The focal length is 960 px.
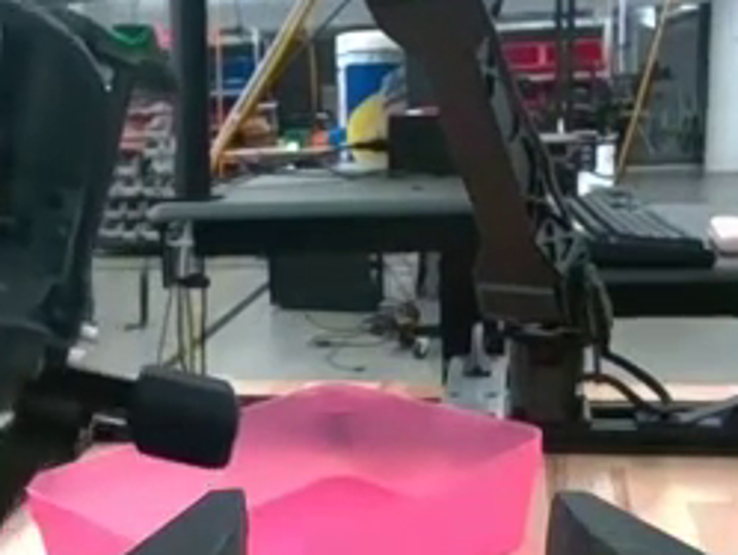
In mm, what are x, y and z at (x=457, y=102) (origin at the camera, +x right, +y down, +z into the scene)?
(53, -105, 602)

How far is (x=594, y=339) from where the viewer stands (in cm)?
73.0

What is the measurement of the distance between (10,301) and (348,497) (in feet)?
1.274

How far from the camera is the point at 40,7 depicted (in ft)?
1.051

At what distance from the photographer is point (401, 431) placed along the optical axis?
0.653m

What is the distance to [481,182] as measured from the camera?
25.31 inches

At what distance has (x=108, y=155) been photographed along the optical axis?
0.337 m

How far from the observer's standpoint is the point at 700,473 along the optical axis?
696 millimetres

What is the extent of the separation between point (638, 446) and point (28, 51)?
1.873 ft

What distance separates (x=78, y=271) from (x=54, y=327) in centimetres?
2.6

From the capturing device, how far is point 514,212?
2.133 ft

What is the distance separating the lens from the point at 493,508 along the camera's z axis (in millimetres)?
543

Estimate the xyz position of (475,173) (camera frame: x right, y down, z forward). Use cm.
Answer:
(6.8, -6.6, 63.9)

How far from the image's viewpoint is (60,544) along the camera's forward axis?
517mm

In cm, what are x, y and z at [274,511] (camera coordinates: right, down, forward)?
(-6.4, 15.7, 62.9)
